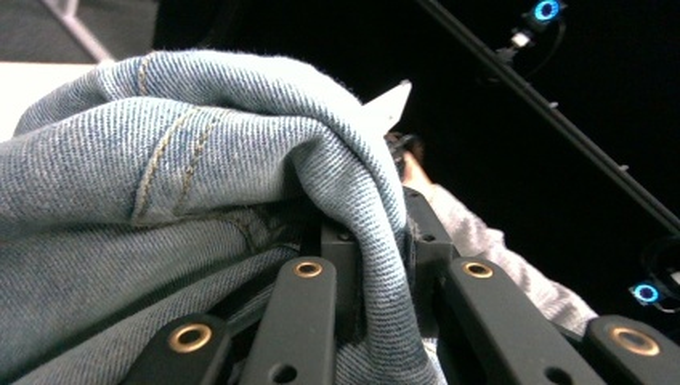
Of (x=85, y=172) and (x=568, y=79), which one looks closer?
(x=85, y=172)

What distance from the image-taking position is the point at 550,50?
1.154m

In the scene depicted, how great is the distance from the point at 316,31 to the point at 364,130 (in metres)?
1.611

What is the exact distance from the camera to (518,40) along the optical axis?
118.2 centimetres

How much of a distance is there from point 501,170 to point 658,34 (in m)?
0.585

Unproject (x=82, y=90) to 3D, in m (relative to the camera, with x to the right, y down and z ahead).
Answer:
(-0.066, -0.026, 0.089)

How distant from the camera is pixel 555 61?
1159mm

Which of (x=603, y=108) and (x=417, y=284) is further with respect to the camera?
(x=603, y=108)

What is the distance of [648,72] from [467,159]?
58.9 cm

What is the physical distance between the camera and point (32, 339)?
83 millimetres

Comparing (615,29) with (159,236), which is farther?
(615,29)

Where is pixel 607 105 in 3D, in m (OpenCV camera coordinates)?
(0.864, -0.284, 1.118)

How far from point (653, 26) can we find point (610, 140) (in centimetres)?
34.0

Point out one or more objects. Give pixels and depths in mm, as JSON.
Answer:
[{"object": "denim", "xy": [161, 161], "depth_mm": 79}]

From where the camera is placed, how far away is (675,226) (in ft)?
3.559

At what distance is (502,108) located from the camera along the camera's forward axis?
124.9 centimetres

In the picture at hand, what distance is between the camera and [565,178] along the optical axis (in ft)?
4.009

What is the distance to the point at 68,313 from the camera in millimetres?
85
